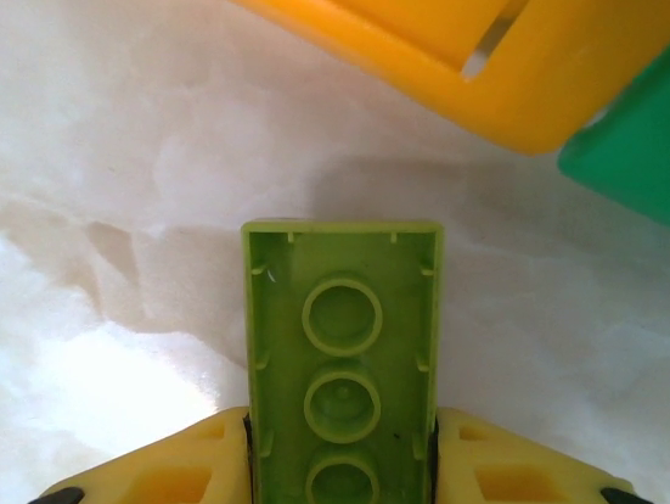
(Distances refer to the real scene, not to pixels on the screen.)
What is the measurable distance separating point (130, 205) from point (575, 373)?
10.0 cm

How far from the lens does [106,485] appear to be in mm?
64

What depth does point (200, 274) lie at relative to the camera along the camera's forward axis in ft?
0.330

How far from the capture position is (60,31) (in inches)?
3.72

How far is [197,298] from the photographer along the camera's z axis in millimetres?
101

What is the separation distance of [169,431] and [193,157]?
0.060 meters

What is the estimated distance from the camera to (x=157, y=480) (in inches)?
2.60

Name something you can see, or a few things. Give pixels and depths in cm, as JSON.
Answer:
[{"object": "lime green brick", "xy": [341, 348], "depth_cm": 8.1}]

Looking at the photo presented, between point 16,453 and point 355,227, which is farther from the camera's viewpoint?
point 16,453

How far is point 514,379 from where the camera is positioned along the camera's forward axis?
3.98 inches

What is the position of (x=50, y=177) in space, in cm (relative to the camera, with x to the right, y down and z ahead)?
(-5.9, -1.5, 9.9)

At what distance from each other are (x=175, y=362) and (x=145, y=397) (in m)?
0.011

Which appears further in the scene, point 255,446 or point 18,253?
point 18,253

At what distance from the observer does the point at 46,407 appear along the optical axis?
0.106m

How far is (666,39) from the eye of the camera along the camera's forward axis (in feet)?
0.164

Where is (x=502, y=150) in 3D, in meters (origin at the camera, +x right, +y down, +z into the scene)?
(0.033, -0.020, 0.094)
